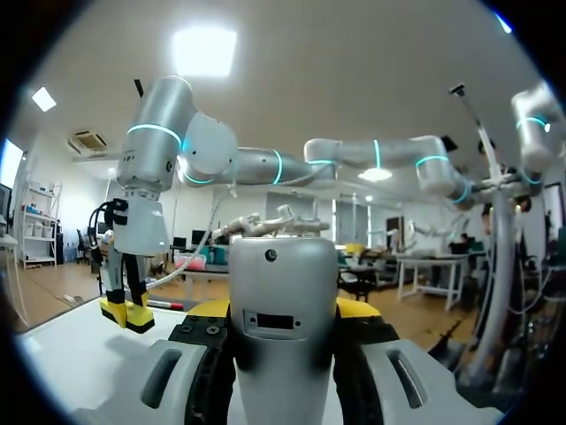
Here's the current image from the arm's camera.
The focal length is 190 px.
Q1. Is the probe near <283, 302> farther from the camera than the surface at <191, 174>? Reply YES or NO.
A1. NO.

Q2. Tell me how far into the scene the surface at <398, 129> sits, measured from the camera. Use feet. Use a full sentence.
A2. The photo places the surface at <398, 129> at a depth of 7.4 feet.

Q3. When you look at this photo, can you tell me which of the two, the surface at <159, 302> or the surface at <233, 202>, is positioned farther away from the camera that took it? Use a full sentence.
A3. Between the surface at <159, 302> and the surface at <233, 202>, the object deeper in the scene is the surface at <233, 202>.

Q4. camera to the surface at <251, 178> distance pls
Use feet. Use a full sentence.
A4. The distance from the camera to the surface at <251, 178> comes out to 1.4 feet.

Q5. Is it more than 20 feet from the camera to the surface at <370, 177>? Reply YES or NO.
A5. NO.

